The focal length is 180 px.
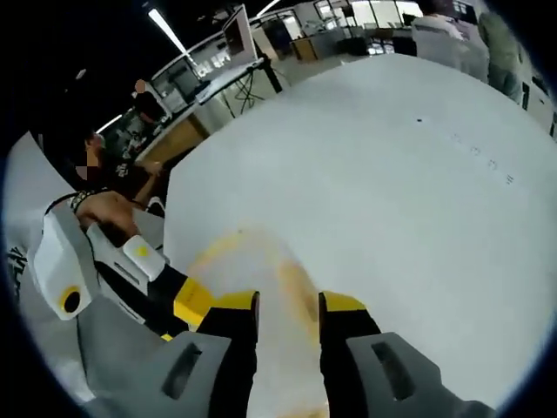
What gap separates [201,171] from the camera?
45.6cm

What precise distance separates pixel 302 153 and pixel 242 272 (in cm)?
22.6

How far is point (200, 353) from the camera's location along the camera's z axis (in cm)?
4.6

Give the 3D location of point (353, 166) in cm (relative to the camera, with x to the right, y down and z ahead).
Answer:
(10.5, -6.9, 26.2)

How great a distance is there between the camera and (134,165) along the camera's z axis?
78.2 centimetres

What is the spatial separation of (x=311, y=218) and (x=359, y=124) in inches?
8.89

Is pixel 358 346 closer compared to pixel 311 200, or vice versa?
pixel 358 346

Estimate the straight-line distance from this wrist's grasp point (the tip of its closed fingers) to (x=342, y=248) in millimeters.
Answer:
94

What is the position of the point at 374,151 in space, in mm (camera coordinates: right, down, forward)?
(145, -97, 261)

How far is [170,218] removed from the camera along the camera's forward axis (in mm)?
400

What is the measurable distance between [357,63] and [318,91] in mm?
373

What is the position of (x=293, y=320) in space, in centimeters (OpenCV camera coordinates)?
(1.0, 11.9, 17.7)

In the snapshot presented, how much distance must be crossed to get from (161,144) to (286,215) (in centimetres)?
189.4

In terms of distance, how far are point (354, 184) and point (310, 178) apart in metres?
0.072

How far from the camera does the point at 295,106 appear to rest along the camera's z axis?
18.13 inches

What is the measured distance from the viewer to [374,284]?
0.165m

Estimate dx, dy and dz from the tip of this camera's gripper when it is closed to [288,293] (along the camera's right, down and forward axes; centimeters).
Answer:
(-0.7, 3.9, 6.9)

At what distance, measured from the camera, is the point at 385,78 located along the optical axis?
0.400 meters

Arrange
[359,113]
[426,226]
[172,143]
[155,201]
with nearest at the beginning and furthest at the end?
[426,226], [359,113], [155,201], [172,143]

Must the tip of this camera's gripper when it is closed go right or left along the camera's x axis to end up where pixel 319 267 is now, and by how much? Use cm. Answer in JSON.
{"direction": "right", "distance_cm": 2.9}

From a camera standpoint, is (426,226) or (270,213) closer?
(426,226)

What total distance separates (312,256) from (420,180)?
7.22 inches

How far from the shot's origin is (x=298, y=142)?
34.8cm

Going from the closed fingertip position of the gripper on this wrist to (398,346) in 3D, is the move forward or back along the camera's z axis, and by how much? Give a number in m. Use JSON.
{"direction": "back", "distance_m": 0.075}

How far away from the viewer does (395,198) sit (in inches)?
8.13

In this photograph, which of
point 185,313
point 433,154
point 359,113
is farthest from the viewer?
point 359,113

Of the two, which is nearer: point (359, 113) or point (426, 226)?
point (426, 226)
